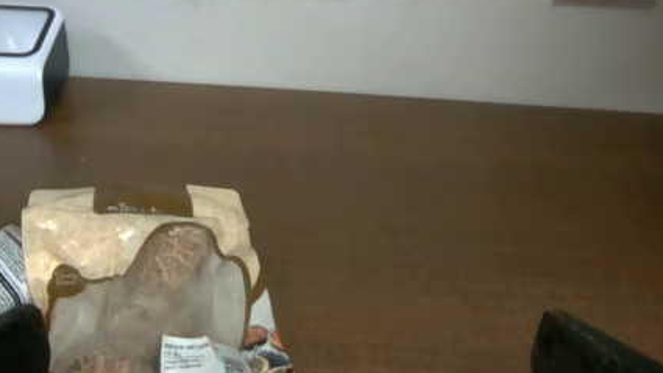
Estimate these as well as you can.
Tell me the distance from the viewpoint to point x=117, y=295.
27.8 centimetres.
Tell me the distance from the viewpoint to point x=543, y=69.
65.2 centimetres.
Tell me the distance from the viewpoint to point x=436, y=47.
62.1 centimetres.
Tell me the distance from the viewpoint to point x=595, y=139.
60.1 centimetres.
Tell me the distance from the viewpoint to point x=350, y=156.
50.2 centimetres.
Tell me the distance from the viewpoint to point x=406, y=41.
61.3 centimetres.
